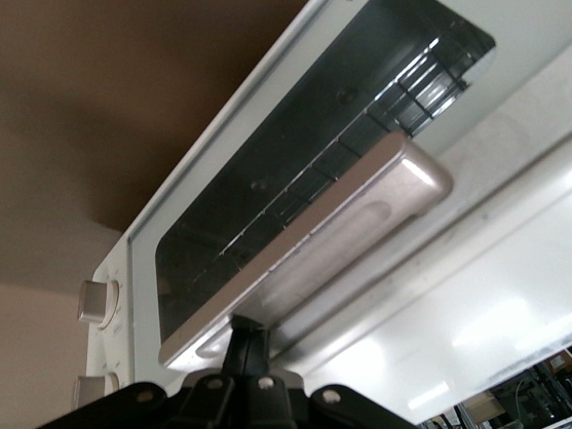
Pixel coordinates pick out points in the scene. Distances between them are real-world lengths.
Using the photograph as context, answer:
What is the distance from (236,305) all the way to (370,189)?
0.064 metres

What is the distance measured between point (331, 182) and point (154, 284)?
13.3 centimetres

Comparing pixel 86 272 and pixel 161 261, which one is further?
pixel 86 272

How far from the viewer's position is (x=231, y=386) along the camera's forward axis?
0.109 metres

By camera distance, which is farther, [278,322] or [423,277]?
[278,322]

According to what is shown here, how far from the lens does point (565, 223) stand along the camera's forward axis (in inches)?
4.90

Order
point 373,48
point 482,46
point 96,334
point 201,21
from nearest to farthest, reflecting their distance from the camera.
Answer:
point 482,46 < point 373,48 < point 201,21 < point 96,334

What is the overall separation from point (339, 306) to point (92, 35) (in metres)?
0.217

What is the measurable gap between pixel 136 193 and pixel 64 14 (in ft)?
0.481

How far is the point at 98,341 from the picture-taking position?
0.286 meters

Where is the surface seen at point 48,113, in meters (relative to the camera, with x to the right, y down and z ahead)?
(-0.160, -0.068, 0.261)

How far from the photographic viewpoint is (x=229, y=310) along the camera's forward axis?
0.475ft

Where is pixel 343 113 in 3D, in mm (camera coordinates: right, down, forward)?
(30, -52, 204)

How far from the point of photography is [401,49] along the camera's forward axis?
0.170 metres

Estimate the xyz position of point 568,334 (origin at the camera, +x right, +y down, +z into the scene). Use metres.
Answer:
(0.142, 0.060, 0.200)

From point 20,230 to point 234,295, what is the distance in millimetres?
271

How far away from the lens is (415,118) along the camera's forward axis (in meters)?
0.164

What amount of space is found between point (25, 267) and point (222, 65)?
26.0cm

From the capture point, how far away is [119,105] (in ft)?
0.892

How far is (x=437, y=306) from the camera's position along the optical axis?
0.476 ft

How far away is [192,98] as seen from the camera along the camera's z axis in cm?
28.4

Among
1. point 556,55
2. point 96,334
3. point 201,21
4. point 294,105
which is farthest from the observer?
point 96,334
